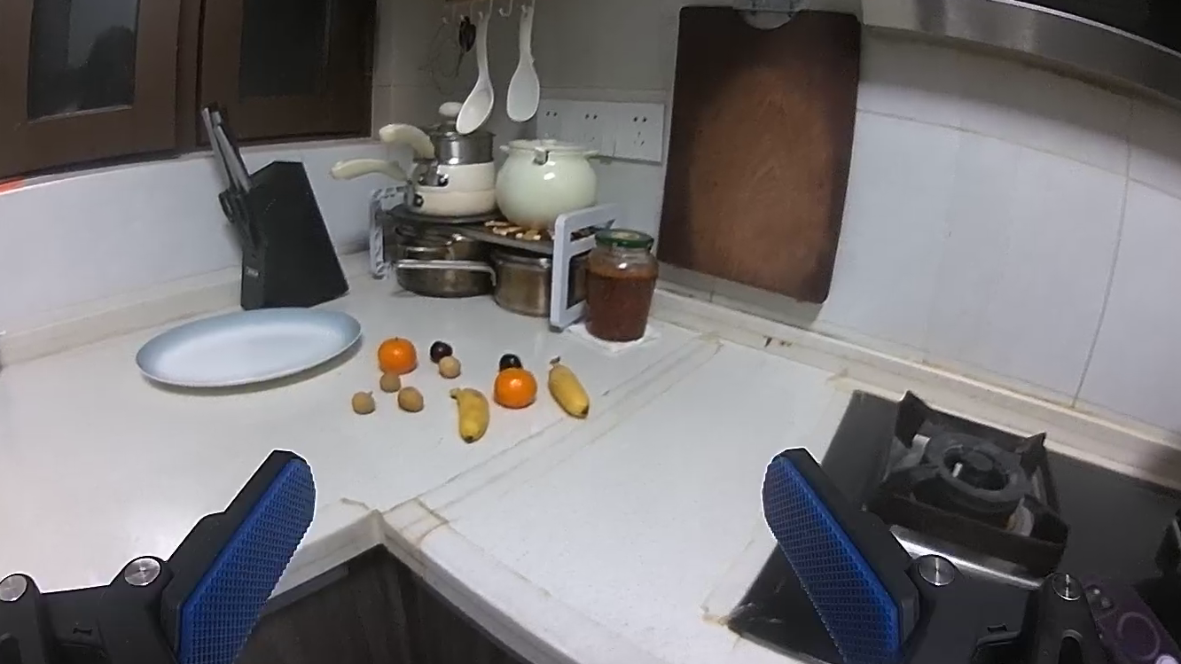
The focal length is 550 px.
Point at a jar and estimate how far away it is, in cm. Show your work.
Location: (620, 261)
Edge pixels: (619, 341), (624, 230)
Span in the image = sqrt((624 - 619)**2 + (341 - 230)**2) = 111 px
Actual span ~ 15.5 cm
Distance = focal length * actual span / span in the image = 550 * 15.5 / 111 = 76.8 cm
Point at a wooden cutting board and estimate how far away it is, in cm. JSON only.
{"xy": [762, 105], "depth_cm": 66.5}
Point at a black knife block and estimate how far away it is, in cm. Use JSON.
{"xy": [290, 257], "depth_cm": 77.8}
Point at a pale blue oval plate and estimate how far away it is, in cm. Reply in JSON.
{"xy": [236, 349], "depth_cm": 65.7}
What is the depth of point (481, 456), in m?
0.49
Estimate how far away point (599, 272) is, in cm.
73.8
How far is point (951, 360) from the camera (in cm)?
57.2
